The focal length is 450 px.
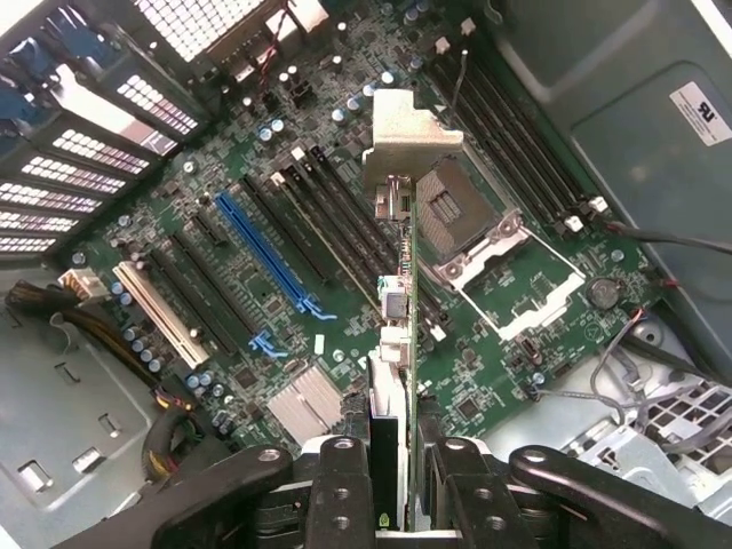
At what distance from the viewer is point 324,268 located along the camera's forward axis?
0.309 metres

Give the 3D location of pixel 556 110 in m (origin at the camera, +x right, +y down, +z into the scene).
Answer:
(0.126, -0.112, 0.294)

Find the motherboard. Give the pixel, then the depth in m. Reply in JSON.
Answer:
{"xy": [263, 343], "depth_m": 0.300}

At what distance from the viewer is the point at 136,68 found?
0.209 m

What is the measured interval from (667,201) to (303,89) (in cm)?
23.3

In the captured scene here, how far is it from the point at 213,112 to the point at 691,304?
351 millimetres

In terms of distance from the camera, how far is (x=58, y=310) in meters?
0.263

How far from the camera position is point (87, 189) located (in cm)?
26.9

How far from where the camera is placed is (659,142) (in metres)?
0.234

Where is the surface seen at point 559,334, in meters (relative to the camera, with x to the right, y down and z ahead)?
(0.137, 0.038, 0.315)

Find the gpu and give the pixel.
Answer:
(396,343)

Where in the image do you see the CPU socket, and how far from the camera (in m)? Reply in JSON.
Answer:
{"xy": [455, 208], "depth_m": 0.307}

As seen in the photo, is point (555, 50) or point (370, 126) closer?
point (555, 50)

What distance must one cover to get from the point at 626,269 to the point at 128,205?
0.349m

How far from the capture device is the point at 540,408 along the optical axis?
333 millimetres

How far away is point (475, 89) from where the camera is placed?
30.3cm

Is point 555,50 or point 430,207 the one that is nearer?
point 555,50

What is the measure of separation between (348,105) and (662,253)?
0.759 ft

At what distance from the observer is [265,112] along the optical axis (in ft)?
0.999
